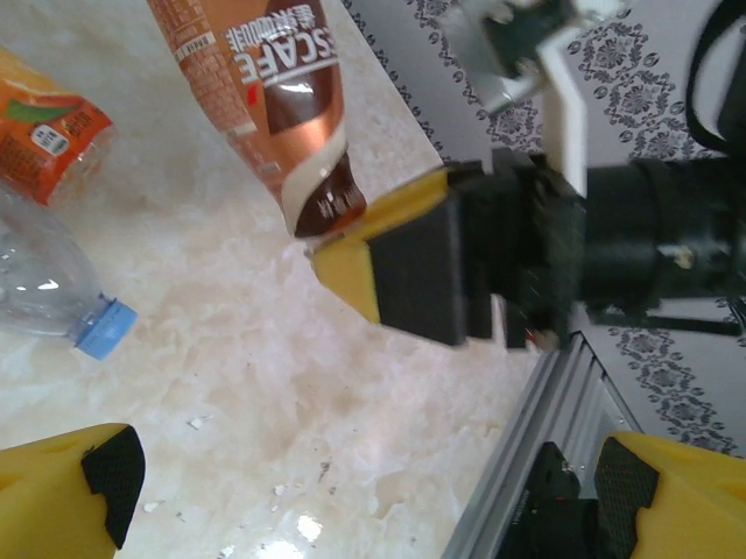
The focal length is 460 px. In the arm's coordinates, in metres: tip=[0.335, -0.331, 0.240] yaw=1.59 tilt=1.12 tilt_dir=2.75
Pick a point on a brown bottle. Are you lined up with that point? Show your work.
Brown bottle: at (258, 58)
Where the gripper would land, going straight down: (100, 502)
Offset right in the image ≈ -0.031 m (measured parallel to the ground, though from here the point appears right of the landing spot)
Offset up in the image ≈ 0.128 m
Image right, in the arm's axes = (cos(yaw), sin(yaw)) = (cos(1.59), sin(1.59)) = (-0.019, 1.000)
Image up, in the arm's axes = (-sin(yaw), cos(yaw)) = (-1.000, -0.019)
Move = offset right · image right + offset up · image up = -0.031 · (-0.019, 1.000) + 0.128 · (-1.000, -0.019) = (-0.127, -0.033) m
Goal = tip + move = (0.335, -0.331) + (-0.127, -0.033) = (0.208, -0.364) m
Length of the move = √((-0.127)² + (-0.033)²) = 0.131 m
Lined up (within 0.02 m)? 0.131 ≥ 0.02, so no
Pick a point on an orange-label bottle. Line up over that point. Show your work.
Orange-label bottle: at (50, 125)
Where the gripper would land, going straight down: (100, 502)
Offset right in the image ≈ -0.085 m
Offset up in the image ≈ 0.167 m
Image right, in the arm's axes = (cos(yaw), sin(yaw)) = (cos(1.59), sin(1.59)) = (-0.019, 1.000)
Image up, in the arm's axes = (-sin(yaw), cos(yaw)) = (-1.000, -0.019)
Move = offset right · image right + offset up · image up = -0.085 · (-0.019, 1.000) + 0.167 · (-1.000, -0.019) = (-0.165, -0.088) m
Goal = tip + move = (0.335, -0.331) + (-0.165, -0.088) = (0.170, -0.419) m
Length of the move = √((-0.165)² + (-0.088)²) = 0.187 m
Lined up before moving (within 0.02 m)? 0.187 ≥ 0.02, so no
